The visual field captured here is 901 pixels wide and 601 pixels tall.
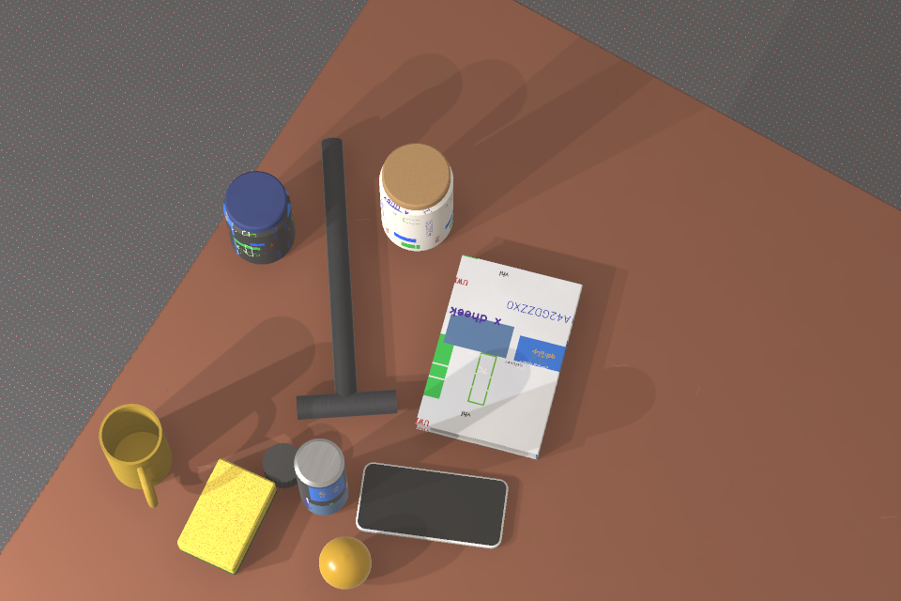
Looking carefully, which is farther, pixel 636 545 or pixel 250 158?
pixel 250 158

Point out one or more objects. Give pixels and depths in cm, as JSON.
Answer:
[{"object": "book", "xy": [498, 357], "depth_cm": 280.1}, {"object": "mug", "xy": [136, 448], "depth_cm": 278.6}]

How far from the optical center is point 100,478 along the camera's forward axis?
2.779 meters

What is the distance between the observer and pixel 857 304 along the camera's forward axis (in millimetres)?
2845

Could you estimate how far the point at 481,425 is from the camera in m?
2.777

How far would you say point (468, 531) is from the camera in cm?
275.3

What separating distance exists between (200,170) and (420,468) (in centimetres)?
115.2

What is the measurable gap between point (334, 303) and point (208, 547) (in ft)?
1.013

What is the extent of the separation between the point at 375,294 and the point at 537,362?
201 millimetres

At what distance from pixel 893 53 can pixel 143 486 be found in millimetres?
1663

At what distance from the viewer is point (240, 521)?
273.1cm

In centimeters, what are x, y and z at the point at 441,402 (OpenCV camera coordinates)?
(-1.0, 11.2, 278.5)

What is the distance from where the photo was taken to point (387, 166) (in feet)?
8.997

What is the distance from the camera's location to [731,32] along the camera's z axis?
3.889 metres

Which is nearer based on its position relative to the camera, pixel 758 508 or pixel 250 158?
pixel 758 508

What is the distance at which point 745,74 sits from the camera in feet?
12.686

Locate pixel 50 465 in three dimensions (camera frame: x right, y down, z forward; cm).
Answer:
(-58.1, 23.9, 367.1)
